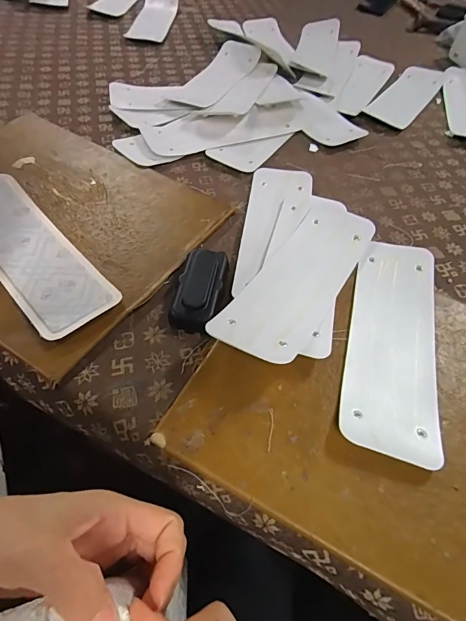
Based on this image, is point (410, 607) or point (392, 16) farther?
point (392, 16)

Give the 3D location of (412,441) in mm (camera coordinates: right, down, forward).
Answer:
(151, 110, 323)

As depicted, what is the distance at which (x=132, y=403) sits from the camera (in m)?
0.35

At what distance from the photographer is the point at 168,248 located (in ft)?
1.52

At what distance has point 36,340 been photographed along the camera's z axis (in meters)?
0.37

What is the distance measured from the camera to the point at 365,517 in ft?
0.95

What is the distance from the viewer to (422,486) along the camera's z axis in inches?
12.16

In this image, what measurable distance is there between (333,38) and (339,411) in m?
0.93

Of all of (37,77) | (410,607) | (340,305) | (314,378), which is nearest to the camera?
(410,607)

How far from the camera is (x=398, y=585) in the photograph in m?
0.27

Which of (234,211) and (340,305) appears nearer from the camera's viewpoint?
(340,305)

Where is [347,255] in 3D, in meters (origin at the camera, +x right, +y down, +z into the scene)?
(0.139, -0.067, 0.464)

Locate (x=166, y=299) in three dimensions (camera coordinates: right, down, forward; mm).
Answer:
(-74, -13, 428)

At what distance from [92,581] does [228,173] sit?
52.2 cm

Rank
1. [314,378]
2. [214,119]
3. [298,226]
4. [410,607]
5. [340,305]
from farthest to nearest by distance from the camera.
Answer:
[214,119] > [298,226] > [340,305] > [314,378] > [410,607]

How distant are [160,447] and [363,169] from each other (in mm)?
518

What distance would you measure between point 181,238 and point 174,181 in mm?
127

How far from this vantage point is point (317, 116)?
686mm

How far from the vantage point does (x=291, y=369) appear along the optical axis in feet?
1.21

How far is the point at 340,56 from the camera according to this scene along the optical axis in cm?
86.9

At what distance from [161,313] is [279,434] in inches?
7.01

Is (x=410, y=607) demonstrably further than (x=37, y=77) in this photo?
No
